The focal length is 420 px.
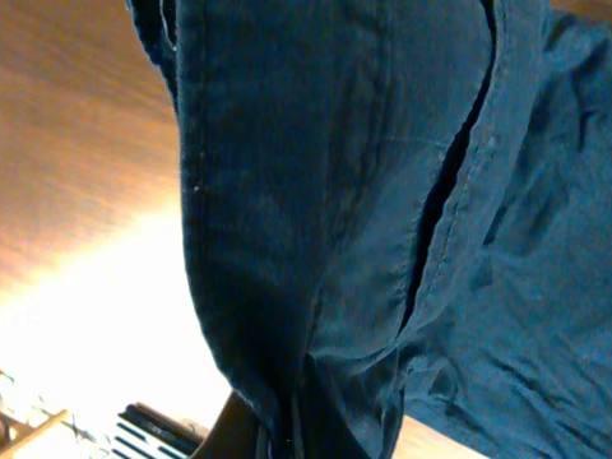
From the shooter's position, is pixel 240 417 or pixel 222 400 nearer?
pixel 240 417

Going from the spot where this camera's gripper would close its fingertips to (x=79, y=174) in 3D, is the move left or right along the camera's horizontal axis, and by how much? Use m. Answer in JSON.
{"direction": "left", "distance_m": 0.225}

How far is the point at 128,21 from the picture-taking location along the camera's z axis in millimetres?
356

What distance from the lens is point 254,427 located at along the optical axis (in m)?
0.062

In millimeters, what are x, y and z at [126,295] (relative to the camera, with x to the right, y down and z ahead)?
(-188, 69, 423)

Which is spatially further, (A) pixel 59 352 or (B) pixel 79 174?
(A) pixel 59 352

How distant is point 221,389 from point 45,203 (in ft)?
0.900

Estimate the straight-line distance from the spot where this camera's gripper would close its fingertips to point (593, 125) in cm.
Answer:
27.5

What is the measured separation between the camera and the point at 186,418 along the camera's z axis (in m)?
0.435

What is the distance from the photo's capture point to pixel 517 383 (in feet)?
0.993

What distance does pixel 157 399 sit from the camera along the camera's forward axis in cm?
44.2

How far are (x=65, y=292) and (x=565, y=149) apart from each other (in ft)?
1.606

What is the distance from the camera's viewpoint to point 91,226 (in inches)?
16.47

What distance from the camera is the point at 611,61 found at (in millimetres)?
260

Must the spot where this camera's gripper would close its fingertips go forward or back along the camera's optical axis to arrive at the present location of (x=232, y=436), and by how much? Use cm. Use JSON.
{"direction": "back", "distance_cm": 3.6}

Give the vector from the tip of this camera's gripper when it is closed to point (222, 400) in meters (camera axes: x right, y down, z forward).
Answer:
(-0.079, 0.140, 0.319)

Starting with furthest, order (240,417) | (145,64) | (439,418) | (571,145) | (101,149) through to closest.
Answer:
(101,149) → (145,64) → (439,418) → (571,145) → (240,417)

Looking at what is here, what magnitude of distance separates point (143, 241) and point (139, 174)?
0.067m

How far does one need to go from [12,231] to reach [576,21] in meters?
0.558

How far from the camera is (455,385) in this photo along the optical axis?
1.023 feet

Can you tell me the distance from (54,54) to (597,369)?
0.526m

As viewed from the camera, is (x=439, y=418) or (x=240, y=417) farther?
(x=439, y=418)

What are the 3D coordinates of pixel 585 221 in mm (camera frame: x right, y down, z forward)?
(183, -5, 278)

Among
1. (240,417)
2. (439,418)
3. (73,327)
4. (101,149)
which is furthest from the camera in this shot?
(73,327)

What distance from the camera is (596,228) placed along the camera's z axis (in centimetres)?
27.7

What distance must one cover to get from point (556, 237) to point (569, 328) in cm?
6.3

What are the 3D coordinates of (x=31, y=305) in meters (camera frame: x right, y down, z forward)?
(-0.329, 0.091, 0.475)
